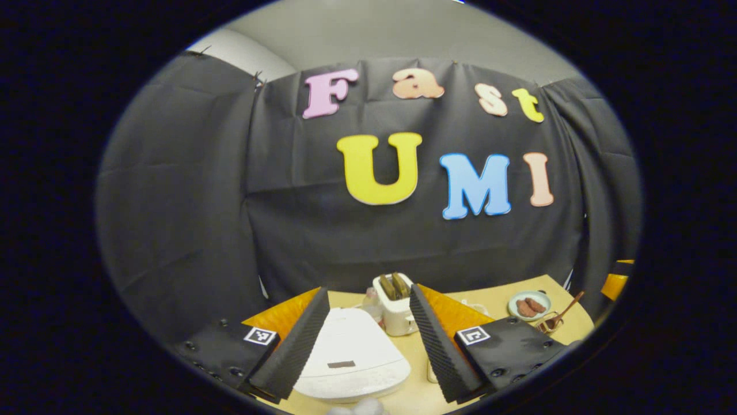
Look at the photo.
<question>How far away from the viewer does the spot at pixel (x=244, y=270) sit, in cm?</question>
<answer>about 70.0 centimetres</answer>
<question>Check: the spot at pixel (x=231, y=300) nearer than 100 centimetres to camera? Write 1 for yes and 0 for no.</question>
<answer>1</answer>
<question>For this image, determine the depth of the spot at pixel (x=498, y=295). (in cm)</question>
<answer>about 60.5 centimetres</answer>
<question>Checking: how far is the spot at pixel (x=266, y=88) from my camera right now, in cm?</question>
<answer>about 69.2 centimetres</answer>
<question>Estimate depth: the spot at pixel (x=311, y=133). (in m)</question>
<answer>about 0.707 metres</answer>
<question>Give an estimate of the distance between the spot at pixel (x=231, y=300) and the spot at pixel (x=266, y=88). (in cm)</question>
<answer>about 124.9 centimetres</answer>
